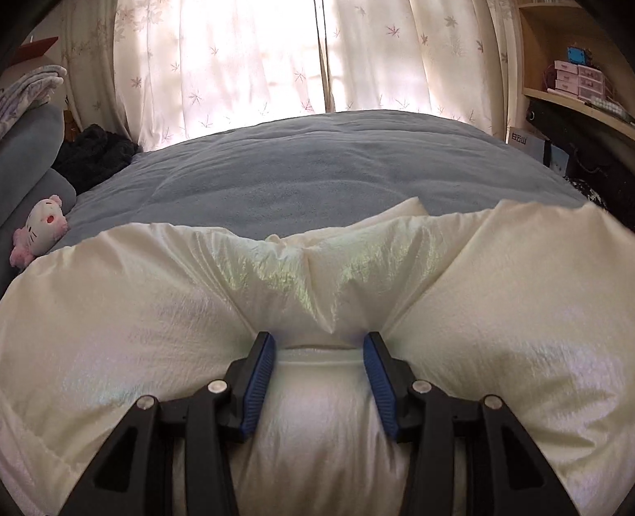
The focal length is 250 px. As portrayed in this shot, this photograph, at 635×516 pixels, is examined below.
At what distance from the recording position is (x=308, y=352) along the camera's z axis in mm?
124

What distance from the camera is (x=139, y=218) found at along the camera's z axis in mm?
352

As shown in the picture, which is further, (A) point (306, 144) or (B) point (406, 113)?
(B) point (406, 113)

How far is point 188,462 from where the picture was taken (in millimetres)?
40

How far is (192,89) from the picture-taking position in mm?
852

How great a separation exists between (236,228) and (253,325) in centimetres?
16.9

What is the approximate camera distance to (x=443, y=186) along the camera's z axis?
0.320 m

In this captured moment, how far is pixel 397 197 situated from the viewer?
0.296 m

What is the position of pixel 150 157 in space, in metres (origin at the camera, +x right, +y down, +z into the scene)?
(-0.659, -0.409, 0.782)

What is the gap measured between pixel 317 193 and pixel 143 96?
3.990 feet

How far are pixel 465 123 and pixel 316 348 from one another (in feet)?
3.570

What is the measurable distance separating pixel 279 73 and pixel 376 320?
113.0 cm

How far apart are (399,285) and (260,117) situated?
111.4cm

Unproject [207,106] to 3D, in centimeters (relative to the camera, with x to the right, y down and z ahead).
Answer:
(-49.9, -70.2, 92.1)

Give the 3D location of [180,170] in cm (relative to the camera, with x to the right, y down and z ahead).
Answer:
(-31.5, -20.9, 49.9)

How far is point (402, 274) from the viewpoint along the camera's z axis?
0.419ft

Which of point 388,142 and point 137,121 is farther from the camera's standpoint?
point 137,121

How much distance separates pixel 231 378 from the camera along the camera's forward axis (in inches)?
3.18

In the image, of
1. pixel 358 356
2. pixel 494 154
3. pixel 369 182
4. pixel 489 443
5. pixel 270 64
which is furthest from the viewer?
pixel 270 64

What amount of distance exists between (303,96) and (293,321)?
1107 millimetres

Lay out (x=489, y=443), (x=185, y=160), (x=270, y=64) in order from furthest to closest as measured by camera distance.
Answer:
(x=270, y=64) → (x=185, y=160) → (x=489, y=443)

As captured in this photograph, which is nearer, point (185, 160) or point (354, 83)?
point (185, 160)

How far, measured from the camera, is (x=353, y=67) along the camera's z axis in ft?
2.771
